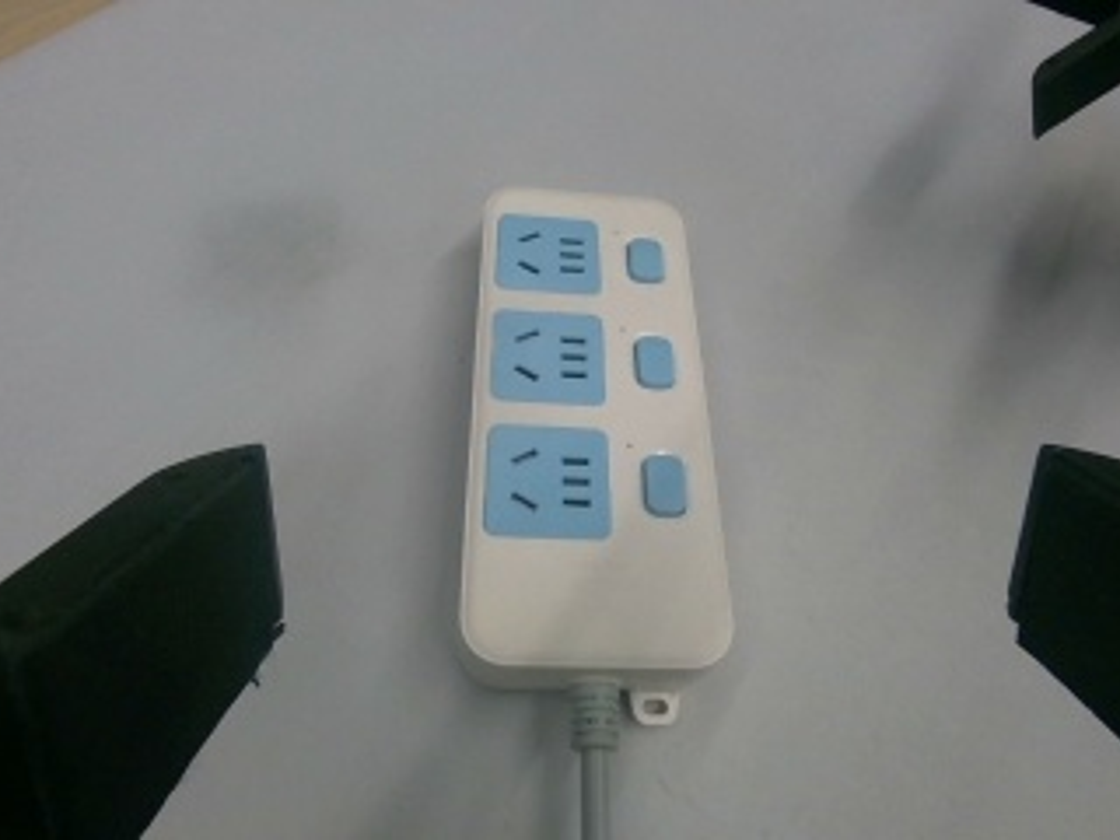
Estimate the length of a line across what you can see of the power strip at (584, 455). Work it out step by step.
Real size: about 7.0 cm
Opposite edges: (469, 449), (713, 463)
Size in the image = sqrt((713 - 469)^2 + (463 - 449)^2) = 244 px
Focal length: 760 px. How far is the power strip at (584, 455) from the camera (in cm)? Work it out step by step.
Distance = focal length * real size / size in the image = 760 * 7.0 / 244 = 21.8 cm
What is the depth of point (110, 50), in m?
0.329
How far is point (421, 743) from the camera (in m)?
0.201
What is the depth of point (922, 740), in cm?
21.5
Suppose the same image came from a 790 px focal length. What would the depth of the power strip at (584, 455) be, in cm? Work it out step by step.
Distance = focal length * real size / size in the image = 790 * 7.0 / 244 = 22.7 cm
